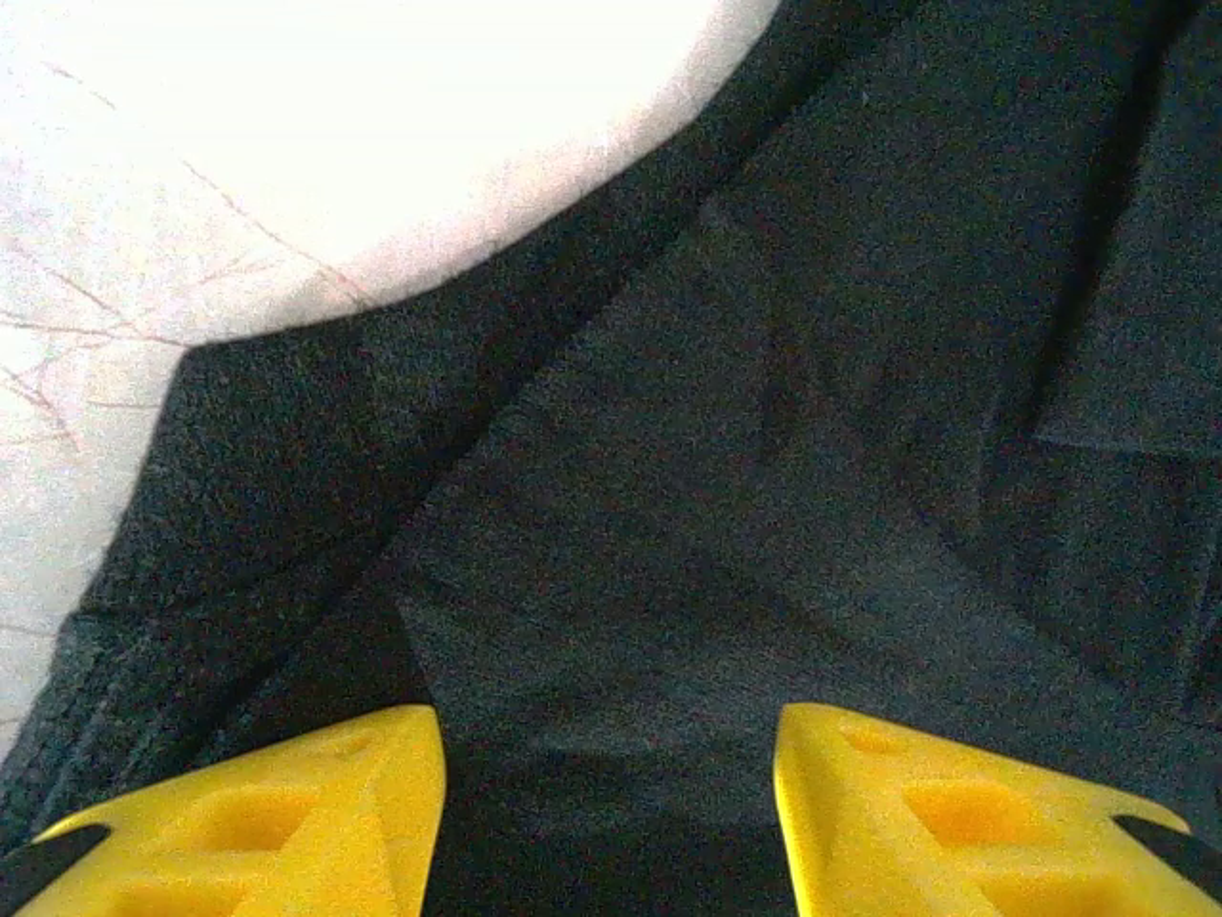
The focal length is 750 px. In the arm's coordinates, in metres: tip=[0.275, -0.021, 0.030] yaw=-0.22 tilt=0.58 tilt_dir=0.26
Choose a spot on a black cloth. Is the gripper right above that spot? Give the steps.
Black cloth: at (774, 434)
Going straight down, the gripper lands at: (587, 727)
Offset right in the image ≈ 0.026 m
Offset up in the image ≈ 0.036 m
Image right, in the arm's axes = (cos(yaw), sin(yaw)) = (cos(-0.22), sin(-0.22)) = (0.976, -0.218)
Image up, in the arm's axes = (-sin(yaw), cos(yaw)) = (0.218, 0.976)
Move = offset right × image right + offset up × image up = 0.026 × (0.976, -0.218) + 0.036 × (0.218, 0.976) = (0.033, 0.029) m
New position = tip + move = (0.275, -0.021) + (0.033, 0.029) = (0.308, 0.008) m
Length of the move = √(0.033² + 0.029²) = 0.044 m
Lined up (within 0.02 m)? 0.044 ≥ 0.02, so no
